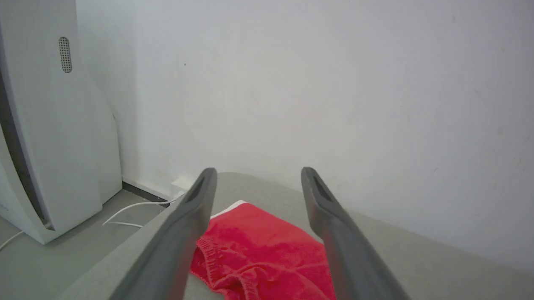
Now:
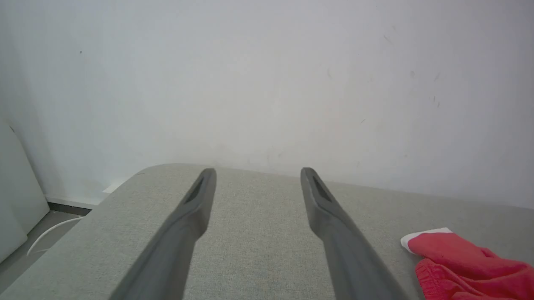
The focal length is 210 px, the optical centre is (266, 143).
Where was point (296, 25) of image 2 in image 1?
[383, 66]
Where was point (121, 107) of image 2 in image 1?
[204, 115]
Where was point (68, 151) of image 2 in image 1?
[151, 143]
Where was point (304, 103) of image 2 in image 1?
[376, 140]
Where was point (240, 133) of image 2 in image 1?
[305, 157]
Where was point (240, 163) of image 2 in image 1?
[298, 184]
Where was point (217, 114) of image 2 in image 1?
[287, 136]
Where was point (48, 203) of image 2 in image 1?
[122, 182]
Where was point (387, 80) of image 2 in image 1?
[472, 132]
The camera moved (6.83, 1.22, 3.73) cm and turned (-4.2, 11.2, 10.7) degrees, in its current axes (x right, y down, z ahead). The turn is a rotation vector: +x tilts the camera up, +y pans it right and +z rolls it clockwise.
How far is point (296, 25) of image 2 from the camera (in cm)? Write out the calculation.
Match in image 1: (383, 66)
Lens distortion: small
Without the rotation = (383, 66) rotated by (4.2, -11.2, -10.7) degrees = (321, 39)
Shift in x = 321 − 296 = 25 px
Pixels from centre = 321 − 266 = 55 px
Depth = (focal length × move right − pixels from centre × move ahead) ÷ shift = (210 × 6.83 − 55 × 3.73) ÷ 25 = (1434.3 − 205.15) ÷ 25 = 1229.15 ÷ 25 = 49.2 cm
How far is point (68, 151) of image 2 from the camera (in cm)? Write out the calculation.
Match in image 1: (151, 143)
Lens distortion: too large to triangulate
Depth by eye ≈ 67.7 cm
